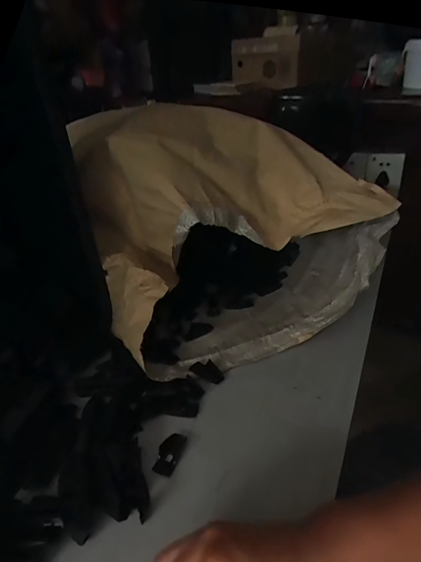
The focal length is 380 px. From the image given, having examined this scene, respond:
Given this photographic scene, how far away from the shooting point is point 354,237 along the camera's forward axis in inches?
19.91

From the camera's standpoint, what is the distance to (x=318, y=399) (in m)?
0.415

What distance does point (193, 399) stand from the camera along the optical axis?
0.417 m

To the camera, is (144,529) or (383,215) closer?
(144,529)

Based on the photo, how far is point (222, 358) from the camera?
46.7cm

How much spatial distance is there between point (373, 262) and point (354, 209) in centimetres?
6.9

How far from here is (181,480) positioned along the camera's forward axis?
0.343 m

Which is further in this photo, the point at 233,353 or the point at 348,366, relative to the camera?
the point at 233,353

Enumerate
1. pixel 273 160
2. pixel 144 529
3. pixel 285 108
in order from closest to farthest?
pixel 144 529
pixel 273 160
pixel 285 108

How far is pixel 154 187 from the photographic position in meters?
0.419

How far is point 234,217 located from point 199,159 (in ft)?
0.286

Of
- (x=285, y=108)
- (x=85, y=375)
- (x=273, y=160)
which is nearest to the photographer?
(x=85, y=375)

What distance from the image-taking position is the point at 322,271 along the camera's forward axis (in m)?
0.548

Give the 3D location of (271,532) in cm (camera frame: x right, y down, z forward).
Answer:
(4.0, 16.7, 25.4)

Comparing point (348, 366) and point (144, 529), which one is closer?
point (144, 529)

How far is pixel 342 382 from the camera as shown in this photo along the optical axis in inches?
16.39

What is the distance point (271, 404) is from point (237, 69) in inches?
43.33

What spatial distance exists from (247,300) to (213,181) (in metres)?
0.192

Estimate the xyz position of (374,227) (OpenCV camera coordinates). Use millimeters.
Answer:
(198, -65, 460)

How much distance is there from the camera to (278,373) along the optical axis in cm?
44.5

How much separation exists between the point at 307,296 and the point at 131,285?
246 millimetres

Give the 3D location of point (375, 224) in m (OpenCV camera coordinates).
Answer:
(0.196, -0.067, 0.454)

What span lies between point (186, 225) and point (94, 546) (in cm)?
29.4
